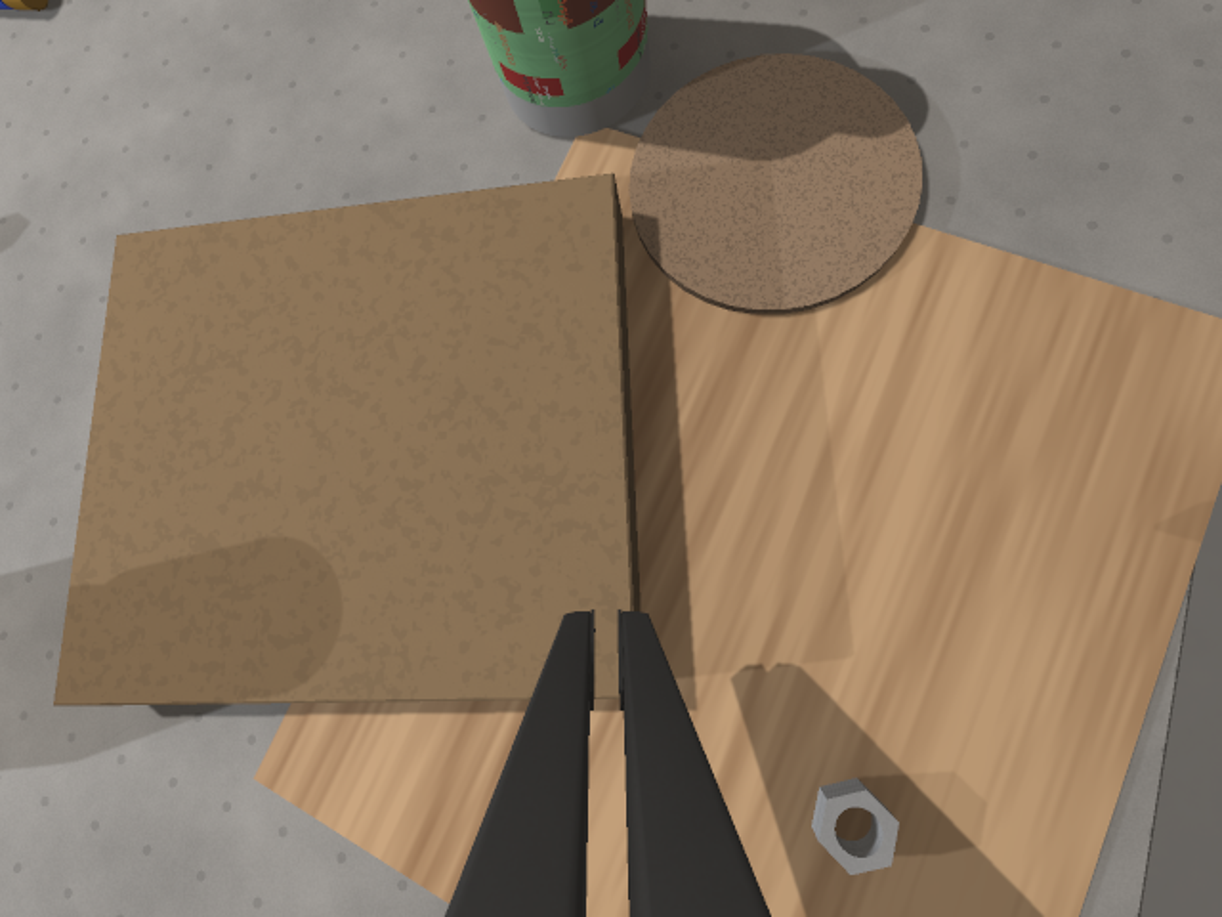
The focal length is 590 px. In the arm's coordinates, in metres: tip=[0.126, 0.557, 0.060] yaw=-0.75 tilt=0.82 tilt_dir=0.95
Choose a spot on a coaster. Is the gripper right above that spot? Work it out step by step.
Coaster: pixel (776, 184)
Spot straight below the gripper: (623, 609)
Gap right in the image ≈ 0.052 m
Gap up in the image ≈ 0.143 m
Image right, in the arm's axes = (cos(yaw), sin(yaw)) = (cos(-0.75), sin(-0.75)) = (0.732, -0.682)
Image up, in the arm's axes = (-sin(yaw), cos(yaw)) = (0.682, 0.732)
Move = gap right × image right + gap up × image up = 0.052 × (0.732, -0.682) + 0.143 × (0.682, 0.732) = (0.136, 0.069) m
New position = tip + move = (0.126, 0.557) + (0.136, 0.069) = (0.262, 0.626) m
Distance to move = √(0.136² + 0.069²) = 0.153 m
Lined up (within 0.02 m)? 0.153 ≥ 0.02, so no
